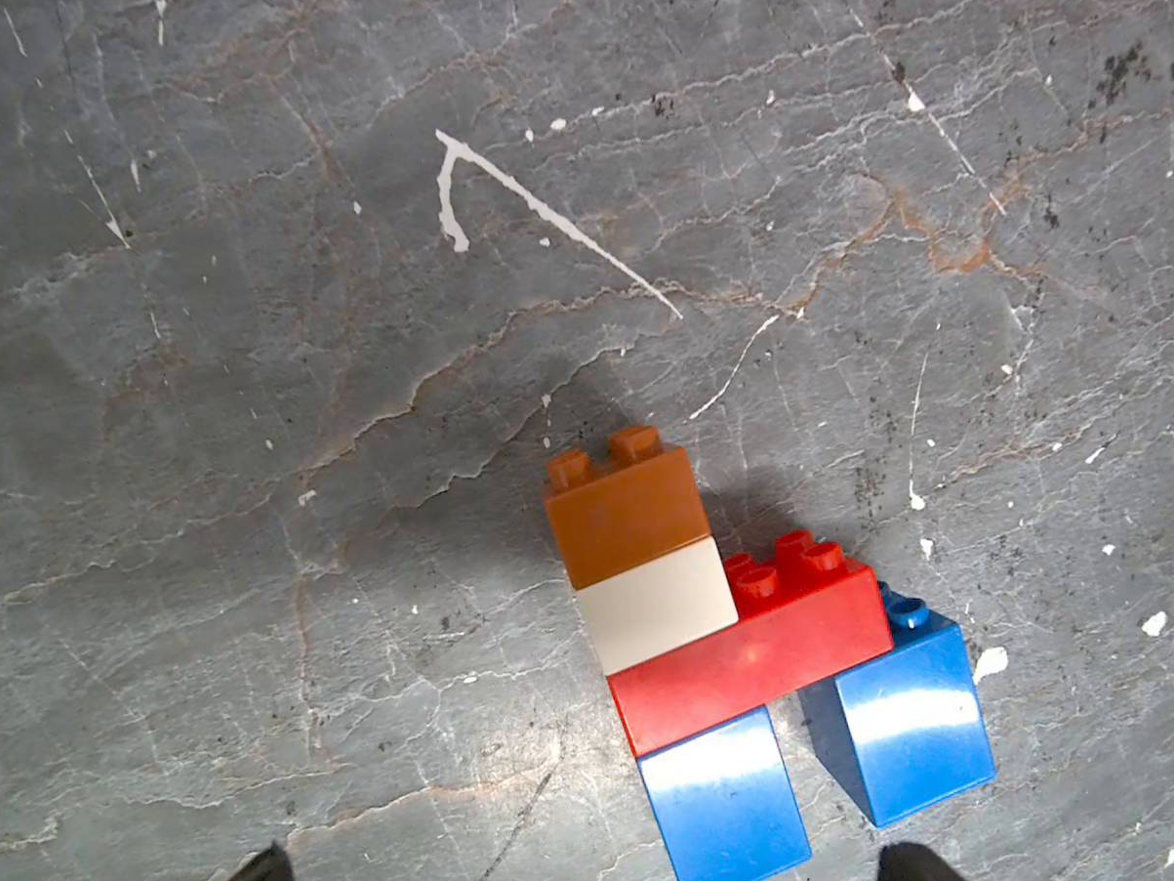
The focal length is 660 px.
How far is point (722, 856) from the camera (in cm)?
15.0
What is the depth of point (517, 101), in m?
0.151
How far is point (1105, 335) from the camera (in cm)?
17.4
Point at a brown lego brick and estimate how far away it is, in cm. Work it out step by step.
Pixel: (626, 511)
Opposite edges: (553, 529), (692, 474)
Apparent size = sqrt((692 - 553)**2 + (529 - 474)**2) = 149 px
Physical size ~ 3.1 cm
Distance from the camera = focal length * physical size / apparent size = 660 * 3.1 / 149 = 13.7 cm
